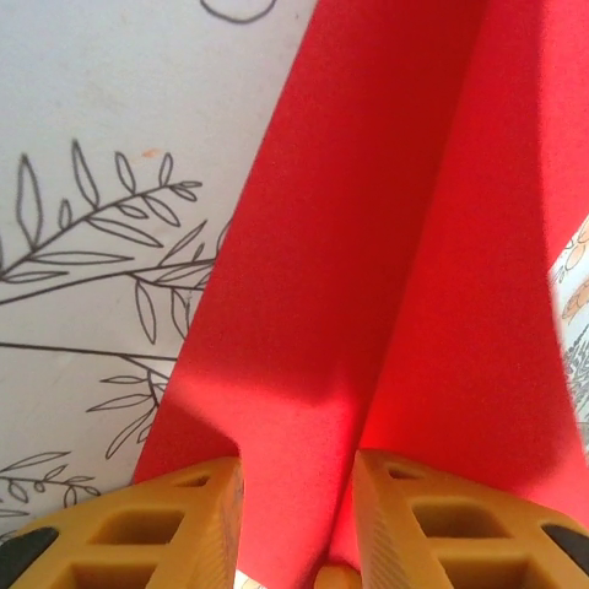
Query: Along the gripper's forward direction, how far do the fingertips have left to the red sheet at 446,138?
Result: 0.4 inches
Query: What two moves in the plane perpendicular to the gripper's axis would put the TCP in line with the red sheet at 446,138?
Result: right by 0.9 inches, up by 2.4 inches
